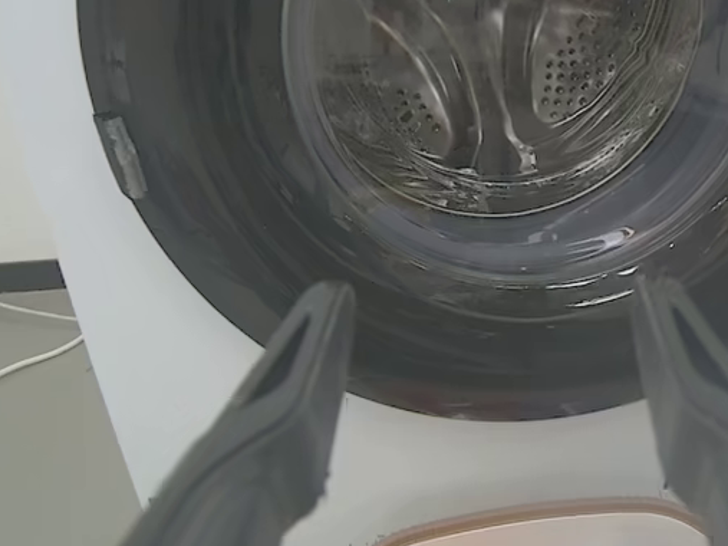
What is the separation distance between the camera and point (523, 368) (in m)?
0.483

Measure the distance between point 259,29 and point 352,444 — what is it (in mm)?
320

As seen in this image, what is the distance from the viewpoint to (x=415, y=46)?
0.458 m

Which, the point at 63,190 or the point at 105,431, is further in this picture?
the point at 105,431

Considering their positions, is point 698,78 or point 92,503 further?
point 92,503

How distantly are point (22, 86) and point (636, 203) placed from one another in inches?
15.42

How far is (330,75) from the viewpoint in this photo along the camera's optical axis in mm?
455

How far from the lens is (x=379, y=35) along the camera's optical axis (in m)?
0.451

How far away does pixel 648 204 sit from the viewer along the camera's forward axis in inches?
19.08

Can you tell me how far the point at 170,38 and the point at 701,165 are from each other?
34.3 centimetres

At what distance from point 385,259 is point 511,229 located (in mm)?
104

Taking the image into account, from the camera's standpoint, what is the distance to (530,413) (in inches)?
19.57

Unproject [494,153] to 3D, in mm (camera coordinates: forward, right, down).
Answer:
(499, 92, -86)

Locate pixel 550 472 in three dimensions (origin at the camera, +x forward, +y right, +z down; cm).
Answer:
(59.7, 15.9, 17.4)

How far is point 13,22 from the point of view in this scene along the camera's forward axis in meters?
0.415

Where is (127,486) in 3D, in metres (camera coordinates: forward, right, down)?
(0.817, -0.244, 0.225)

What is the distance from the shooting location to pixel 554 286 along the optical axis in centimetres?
48.2

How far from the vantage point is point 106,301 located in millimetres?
508

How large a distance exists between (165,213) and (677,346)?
15.20 inches

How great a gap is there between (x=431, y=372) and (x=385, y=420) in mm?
90

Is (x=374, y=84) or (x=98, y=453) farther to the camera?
(x=98, y=453)
